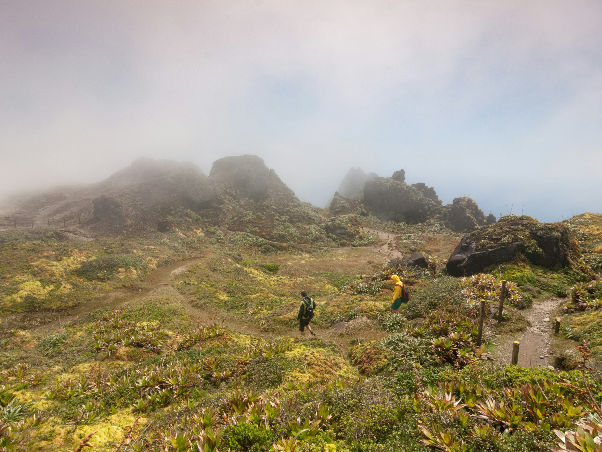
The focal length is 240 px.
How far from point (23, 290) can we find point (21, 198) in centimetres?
5562

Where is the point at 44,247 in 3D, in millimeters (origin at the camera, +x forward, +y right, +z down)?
(19552, -22052, 1847)

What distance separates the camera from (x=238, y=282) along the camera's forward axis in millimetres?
21905

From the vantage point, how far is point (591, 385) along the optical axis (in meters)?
4.39

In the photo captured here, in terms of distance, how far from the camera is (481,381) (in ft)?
17.0

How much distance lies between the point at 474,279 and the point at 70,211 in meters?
57.7

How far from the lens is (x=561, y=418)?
3.50m

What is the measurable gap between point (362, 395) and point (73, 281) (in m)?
21.3

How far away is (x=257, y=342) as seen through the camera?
9607 mm

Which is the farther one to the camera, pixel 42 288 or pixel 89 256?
pixel 89 256

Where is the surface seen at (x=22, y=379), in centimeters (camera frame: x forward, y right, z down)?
(725, -892, 488)

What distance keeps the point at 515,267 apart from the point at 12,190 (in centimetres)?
8770

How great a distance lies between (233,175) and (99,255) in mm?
45459

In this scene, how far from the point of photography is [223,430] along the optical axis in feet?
13.5

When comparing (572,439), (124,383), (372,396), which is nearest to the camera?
(572,439)

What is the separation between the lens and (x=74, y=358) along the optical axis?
8.79 meters

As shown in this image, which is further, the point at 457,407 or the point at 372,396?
the point at 372,396

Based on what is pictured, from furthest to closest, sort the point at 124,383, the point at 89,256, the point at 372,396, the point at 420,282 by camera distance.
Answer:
the point at 89,256
the point at 420,282
the point at 124,383
the point at 372,396

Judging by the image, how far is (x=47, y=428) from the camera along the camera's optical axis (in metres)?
5.10

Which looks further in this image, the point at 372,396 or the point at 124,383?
the point at 124,383

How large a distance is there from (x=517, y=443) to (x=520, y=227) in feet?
55.4

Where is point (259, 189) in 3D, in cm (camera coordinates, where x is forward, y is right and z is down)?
(6062, -1066, -914)

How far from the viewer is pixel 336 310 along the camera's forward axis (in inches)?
534
